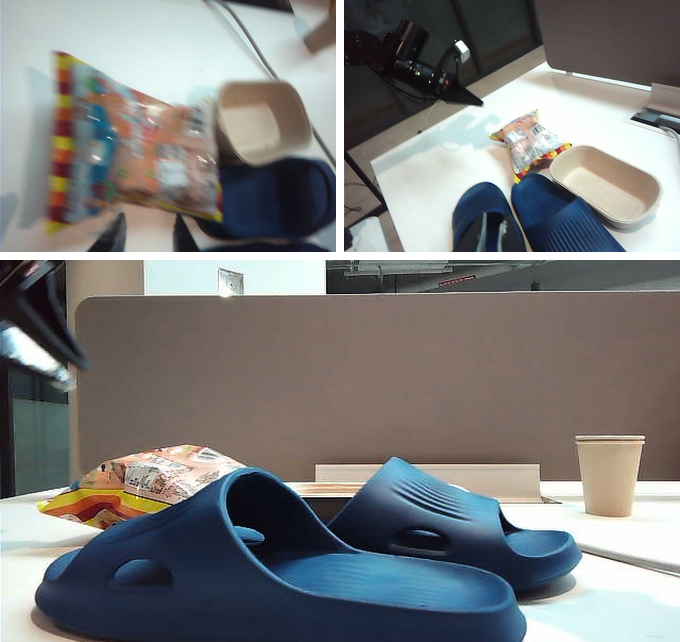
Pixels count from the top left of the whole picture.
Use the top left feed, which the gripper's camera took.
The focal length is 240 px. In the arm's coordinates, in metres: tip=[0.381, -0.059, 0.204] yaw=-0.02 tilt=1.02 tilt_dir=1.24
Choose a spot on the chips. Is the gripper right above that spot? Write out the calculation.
Chips: at (134, 152)
Spot straight below the gripper: (83, 231)
Gap right in the image ≈ 0.017 m
Gap up in the image ≈ 0.056 m
Image right, in the arm's axes = (cos(yaw), sin(yaw)) = (cos(-0.02), sin(-0.02)) = (1.000, -0.020)
Image up, in the arm's axes = (-sin(yaw), cos(yaw)) = (0.020, 1.000)
Move = gap right · image right + gap up · image up = 0.017 · (1.000, -0.020) + 0.056 · (0.020, 1.000) = (0.018, 0.056) m
Goal = tip + move = (0.381, -0.059) + (0.018, 0.056) = (0.399, -0.003) m
Distance to move = √(0.018² + 0.056²) = 0.059 m
Lined up (within 0.02 m)? 0.059 ≥ 0.02, so no
